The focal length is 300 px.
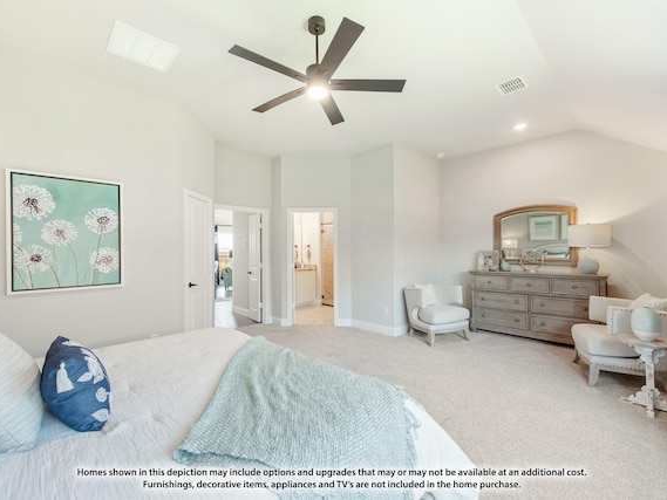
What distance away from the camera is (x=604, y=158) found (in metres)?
3.99

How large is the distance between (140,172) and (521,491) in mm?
3816

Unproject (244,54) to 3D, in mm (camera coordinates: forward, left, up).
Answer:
(1888, 560, 1226)

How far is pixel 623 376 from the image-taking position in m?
2.99

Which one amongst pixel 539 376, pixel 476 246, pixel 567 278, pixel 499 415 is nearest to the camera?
pixel 499 415

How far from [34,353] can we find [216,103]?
9.21 feet

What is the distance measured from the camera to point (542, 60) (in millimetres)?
2535

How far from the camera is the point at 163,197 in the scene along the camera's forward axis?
124 inches

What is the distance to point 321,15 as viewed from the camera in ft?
6.66

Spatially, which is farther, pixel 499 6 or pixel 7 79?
pixel 7 79

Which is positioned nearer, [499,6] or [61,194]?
[499,6]

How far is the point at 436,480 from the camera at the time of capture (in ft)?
3.80

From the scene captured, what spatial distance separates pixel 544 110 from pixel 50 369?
15.4 ft

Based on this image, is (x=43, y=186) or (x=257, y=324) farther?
(x=257, y=324)

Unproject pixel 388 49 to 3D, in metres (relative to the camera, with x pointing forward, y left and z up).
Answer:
(2.37, -0.43, 1.57)

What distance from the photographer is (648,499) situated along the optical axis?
61.1 inches

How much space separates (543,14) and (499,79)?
85cm

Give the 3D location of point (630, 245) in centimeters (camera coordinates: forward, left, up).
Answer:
(383, -373, 6)

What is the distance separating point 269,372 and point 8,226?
7.98 feet

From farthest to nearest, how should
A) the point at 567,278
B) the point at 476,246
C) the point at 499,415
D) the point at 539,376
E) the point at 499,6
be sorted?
the point at 476,246 > the point at 567,278 > the point at 539,376 > the point at 499,415 > the point at 499,6

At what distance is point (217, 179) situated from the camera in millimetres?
4671

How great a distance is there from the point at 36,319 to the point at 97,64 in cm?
218

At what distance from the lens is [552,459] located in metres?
1.86
